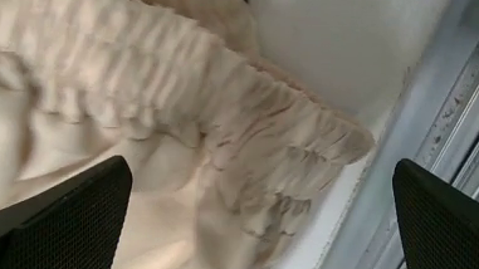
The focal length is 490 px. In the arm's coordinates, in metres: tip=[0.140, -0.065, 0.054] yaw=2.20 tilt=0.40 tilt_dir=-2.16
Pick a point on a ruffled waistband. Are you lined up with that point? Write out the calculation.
Ruffled waistband: pixel (257, 121)
Going straight down, the gripper lands at: (267, 144)
Gap right in the image ~ -0.004 m
Gap up in the image ~ 0.008 m
Image right, in the arm's axes = (cos(yaw), sin(yaw)) = (cos(2.20), sin(2.20)) = (-0.589, 0.808)
Image up, in the arm's axes = (-sin(yaw), cos(yaw)) = (-0.808, -0.589)
Move = gap right * image right + gap up * image up = -0.004 * (-0.589, 0.808) + 0.008 * (-0.808, -0.589) = (-0.004, -0.008) m
Target = tip + move = (0.140, -0.065) + (-0.004, -0.008) = (0.136, -0.073) m
Distance to move = sqrt((-0.004)**2 + (-0.008)**2) = 0.009 m
Lined up (within 0.02 m)? 0.009 < 0.02, so yes
